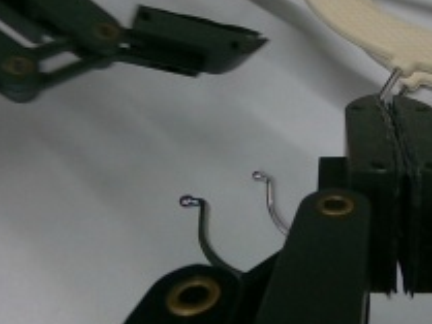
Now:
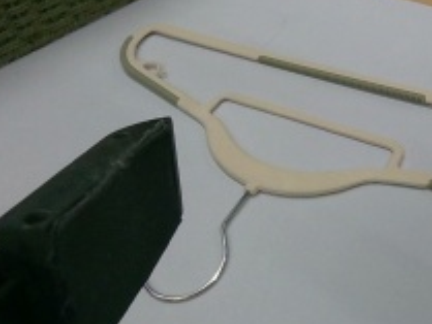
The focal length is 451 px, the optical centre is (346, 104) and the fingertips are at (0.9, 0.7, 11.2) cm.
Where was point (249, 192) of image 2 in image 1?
[399, 71]
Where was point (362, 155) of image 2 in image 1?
out of view
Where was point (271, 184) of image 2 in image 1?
out of view
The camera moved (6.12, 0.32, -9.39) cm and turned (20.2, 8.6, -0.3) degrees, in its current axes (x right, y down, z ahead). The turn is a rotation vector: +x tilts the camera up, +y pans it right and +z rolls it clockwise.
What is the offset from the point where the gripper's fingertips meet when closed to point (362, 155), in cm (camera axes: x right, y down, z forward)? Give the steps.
Match in image 1: out of view, so can't triangulate
Estimated depth ≈ 30.1 cm
Right of the camera = (x − centre x) × depth / focal length = (362 − 346) × 30.1 / 451 = 1.1 cm
Down from the camera = (y − centre y) × depth / focal length = (155 − 104) × 30.1 / 451 = 3.4 cm
From the fingertips = (right, down, depth) − fingertips = (1.1, 3.4, 30.1) − (0.9, 0.7, 11.2) = (0.2, 2.7, 18.9) cm
Would the fingertips close on that exact spot? no
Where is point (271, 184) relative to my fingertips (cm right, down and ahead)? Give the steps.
Match in image 1: out of view, so can't triangulate
Estimated depth ≈ 28.4 cm
Right of the camera = (x − centre x) × depth / focal length = (271 − 346) × 28.4 / 451 = -4.7 cm
Down from the camera = (y − centre y) × depth / focal length = (184 − 104) × 28.4 / 451 = 5.0 cm
From the fingertips = (right, down, depth) − fingertips = (-4.7, 5.0, 28.4) − (0.9, 0.7, 11.2) = (-5.6, 4.3, 17.2) cm
Would the fingertips close on that exact spot? no
